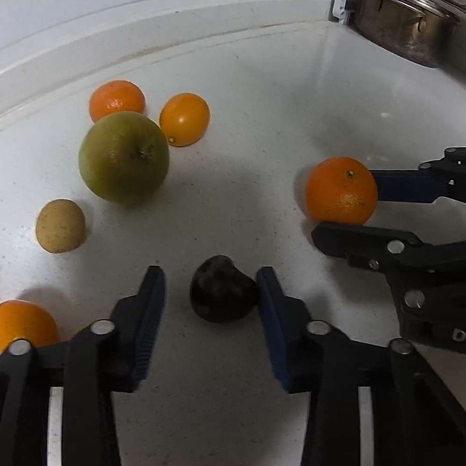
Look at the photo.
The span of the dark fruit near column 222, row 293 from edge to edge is 2.7 cm.
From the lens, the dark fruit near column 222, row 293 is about 10.6 cm away.
